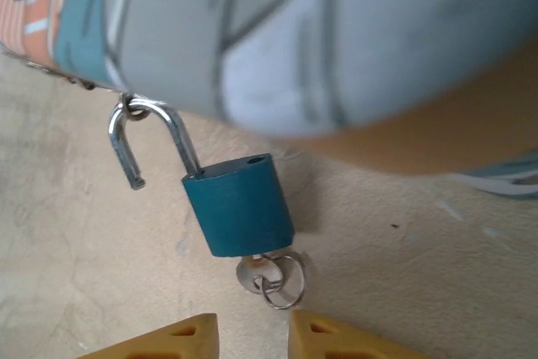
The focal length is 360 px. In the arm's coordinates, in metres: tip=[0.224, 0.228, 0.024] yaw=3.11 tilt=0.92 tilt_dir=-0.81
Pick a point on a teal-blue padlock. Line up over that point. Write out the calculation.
Teal-blue padlock: at (238, 208)
Spot straight below the gripper: (286, 328)
Gap right in the image ≈ 0.004 m
Gap up in the image ≈ 0.032 m
Image right, in the arm's axes = (cos(yaw), sin(yaw)) = (cos(3.11), sin(3.11)) = (-1.000, 0.032)
Image up, in the arm's axes = (-sin(yaw), cos(yaw)) = (-0.032, -1.000)
Move = gap right * image right + gap up * image up = 0.004 * (-1.000, 0.032) + 0.032 * (-0.032, -1.000) = (-0.005, -0.032) m
Target = tip + move = (0.224, 0.228) + (-0.005, -0.032) = (0.219, 0.196) m
Distance to move = sqrt((-0.005)^2 + (-0.032)^2) = 0.032 m
Lined up already (within 0.02 m)? 0.032 >= 0.02, so no
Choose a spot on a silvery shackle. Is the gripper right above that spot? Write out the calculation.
Silvery shackle: at (181, 138)
Spot straight below the gripper: (286, 328)
Gap right in the image ≈ -0.010 m
Gap up in the image ≈ 0.052 m
Image right, in the arm's axes = (cos(yaw), sin(yaw)) = (cos(3.11), sin(3.11)) = (-1.000, 0.032)
Image up, in the arm's axes = (-sin(yaw), cos(yaw)) = (-0.032, -1.000)
Move = gap right * image right + gap up * image up = -0.010 * (-1.000, 0.032) + 0.052 * (-0.032, -1.000) = (0.008, -0.052) m
Target = tip + move = (0.224, 0.228) + (0.008, -0.052) = (0.232, 0.176) m
Distance to move = sqrt(0.008^2 + (-0.052)^2) = 0.053 m
Lined up (within 0.02 m)? 0.053 >= 0.02, so no
